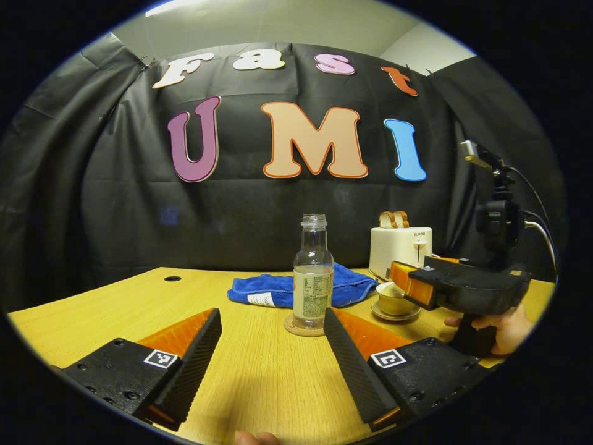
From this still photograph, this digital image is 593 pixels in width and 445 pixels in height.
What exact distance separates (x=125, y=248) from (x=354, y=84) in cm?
129.9

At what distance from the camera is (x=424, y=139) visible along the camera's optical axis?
694 mm

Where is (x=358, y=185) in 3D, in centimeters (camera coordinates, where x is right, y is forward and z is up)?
(22.8, 68.2, 15.3)

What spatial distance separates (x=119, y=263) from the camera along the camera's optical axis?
22.68 inches

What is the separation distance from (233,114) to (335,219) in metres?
0.596

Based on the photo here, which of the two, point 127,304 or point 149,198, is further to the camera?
point 149,198

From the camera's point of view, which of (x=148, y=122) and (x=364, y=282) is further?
(x=148, y=122)

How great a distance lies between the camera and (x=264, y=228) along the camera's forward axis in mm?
669

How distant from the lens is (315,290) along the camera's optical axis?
287mm

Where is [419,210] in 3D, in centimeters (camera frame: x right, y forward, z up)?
(51.1, 70.1, 5.7)

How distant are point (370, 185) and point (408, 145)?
11.73 inches

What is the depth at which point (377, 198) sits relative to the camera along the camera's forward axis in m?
0.687

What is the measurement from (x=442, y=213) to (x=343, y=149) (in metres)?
0.552

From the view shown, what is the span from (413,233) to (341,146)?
42.4 centimetres

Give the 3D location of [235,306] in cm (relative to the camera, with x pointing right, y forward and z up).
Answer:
(-13.3, 38.9, -21.3)

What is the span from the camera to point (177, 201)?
2.070 ft

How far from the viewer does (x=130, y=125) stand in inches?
22.61

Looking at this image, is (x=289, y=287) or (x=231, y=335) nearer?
(x=231, y=335)

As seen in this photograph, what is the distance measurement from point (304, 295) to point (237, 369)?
6.43 inches

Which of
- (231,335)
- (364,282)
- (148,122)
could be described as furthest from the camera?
(148,122)

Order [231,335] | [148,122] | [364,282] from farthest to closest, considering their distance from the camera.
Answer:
[148,122], [364,282], [231,335]

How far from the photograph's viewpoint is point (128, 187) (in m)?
0.590

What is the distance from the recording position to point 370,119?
67.2 centimetres
